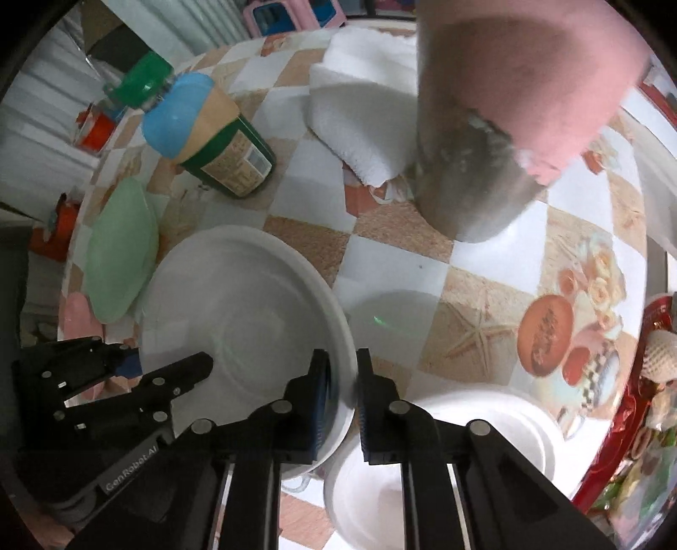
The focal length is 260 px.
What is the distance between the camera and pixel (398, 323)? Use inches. 5.8 inches or so.
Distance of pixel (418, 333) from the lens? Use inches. It's roughly 5.7 inches from the lens.
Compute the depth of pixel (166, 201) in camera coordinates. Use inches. It's roughly 7.9 inches from the lens.
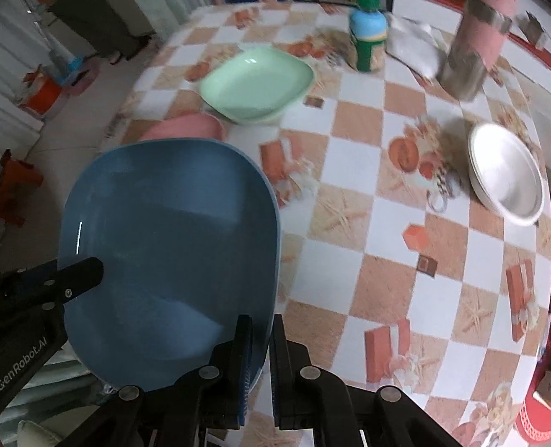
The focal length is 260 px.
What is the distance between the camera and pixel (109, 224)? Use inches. 5.5 inches or so.
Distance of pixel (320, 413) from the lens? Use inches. It's roughly 2.2 inches from the lens.
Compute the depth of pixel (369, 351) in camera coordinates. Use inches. It's roughly 8.8 inches from the lens.
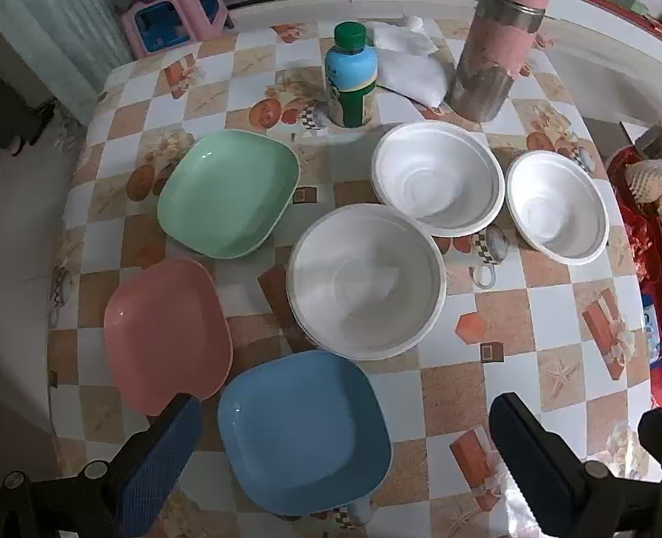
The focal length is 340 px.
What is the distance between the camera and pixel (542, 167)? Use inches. 12.1 inches or so.
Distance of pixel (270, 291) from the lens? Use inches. It's roughly 12.5 inches from the lens.
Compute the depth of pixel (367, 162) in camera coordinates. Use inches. It's roughly 13.9 inches from the lens.
